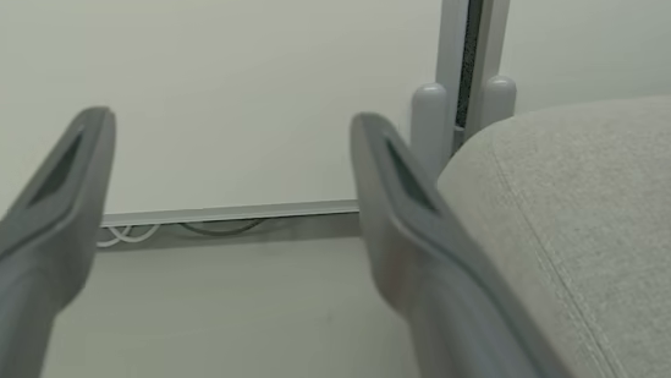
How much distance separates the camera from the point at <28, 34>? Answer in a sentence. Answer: The distance between the lens and the point at <28, 34> is 60.0 cm.
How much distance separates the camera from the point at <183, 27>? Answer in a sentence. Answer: The distance between the lens and the point at <183, 27> is 62.4 cm.
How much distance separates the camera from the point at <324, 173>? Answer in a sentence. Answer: The distance between the lens and the point at <324, 173> is 76.7 cm.
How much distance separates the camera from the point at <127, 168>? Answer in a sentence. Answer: The distance between the lens and the point at <127, 168> is 71.4 cm.
